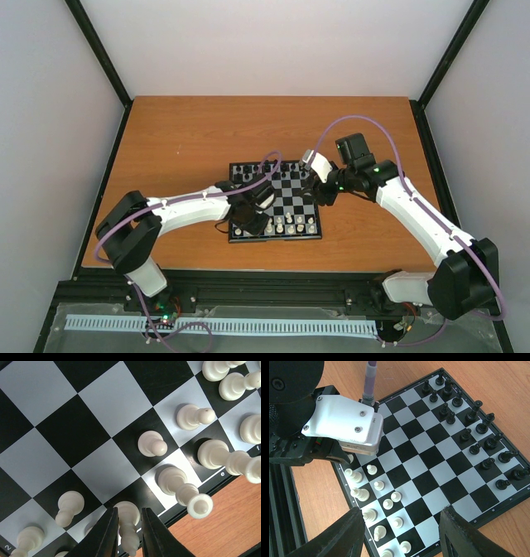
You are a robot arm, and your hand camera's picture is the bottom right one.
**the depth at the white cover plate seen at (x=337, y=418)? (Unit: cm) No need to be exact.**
Around 15cm.

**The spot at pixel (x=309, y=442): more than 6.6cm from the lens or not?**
Yes.

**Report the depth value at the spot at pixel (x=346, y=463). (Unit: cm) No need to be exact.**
Roughly 26cm from the viewpoint.

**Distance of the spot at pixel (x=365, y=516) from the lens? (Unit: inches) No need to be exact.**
It's roughly 9in from the lens.

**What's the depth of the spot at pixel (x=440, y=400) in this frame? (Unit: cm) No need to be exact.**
It's 30cm away.

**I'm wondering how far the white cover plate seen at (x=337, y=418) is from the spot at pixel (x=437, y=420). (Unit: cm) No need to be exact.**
approx 19cm

